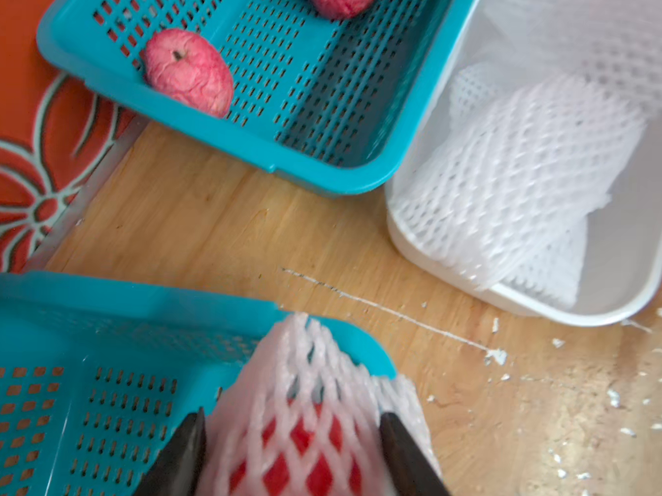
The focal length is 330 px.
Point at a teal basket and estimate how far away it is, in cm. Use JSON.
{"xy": [334, 85], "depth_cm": 31.5}
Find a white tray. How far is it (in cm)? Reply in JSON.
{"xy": [632, 226], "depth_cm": 20.9}
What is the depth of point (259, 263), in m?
0.278
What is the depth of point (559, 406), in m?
0.230
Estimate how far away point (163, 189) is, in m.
0.307
